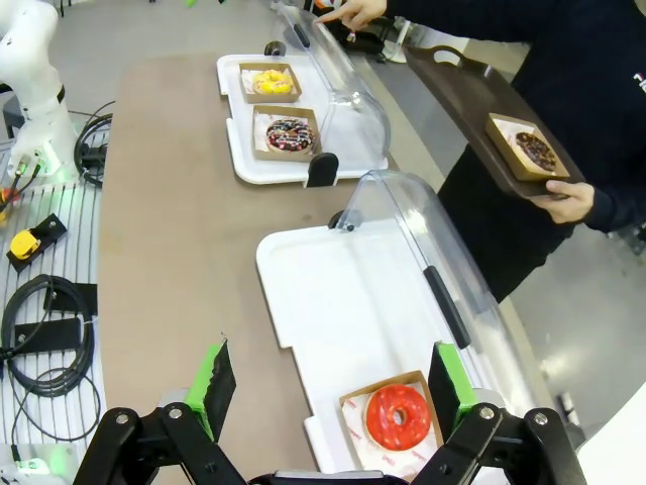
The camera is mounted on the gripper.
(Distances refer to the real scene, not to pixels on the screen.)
The direct distance between the spot at pixel [289, 200] and the spot at pixel [62, 444] works out to 59.9 cm.
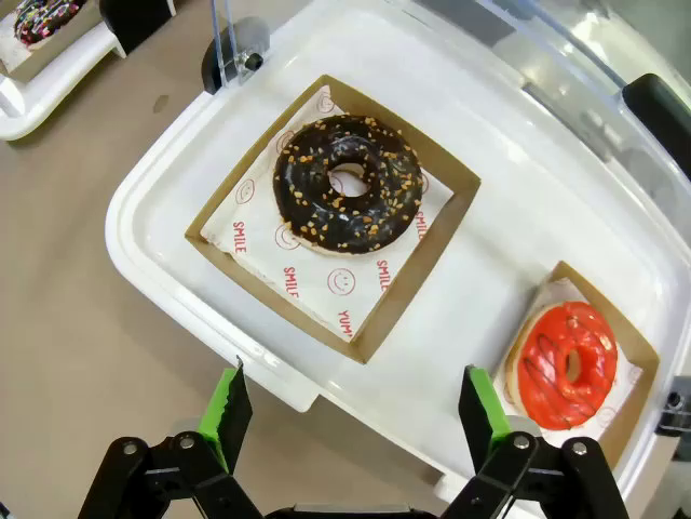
The direct distance between the spot at pixel [582, 502] and the spot at pixel [188, 307] works out to 21.3 cm.
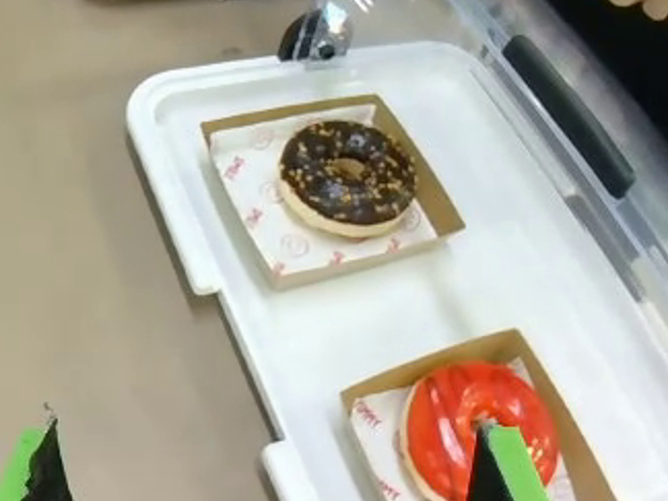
The direct distance between the spot at pixel [17, 405] and the spot at pixel [314, 266] works out to 20.4 cm.
